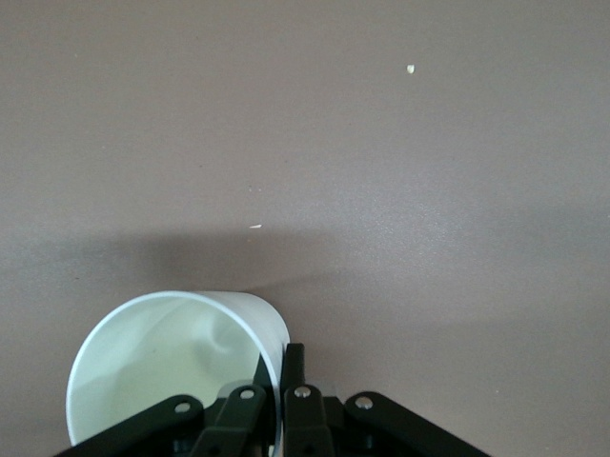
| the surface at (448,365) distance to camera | 20.4 centimetres |
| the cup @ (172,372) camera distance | 17.9 centimetres |
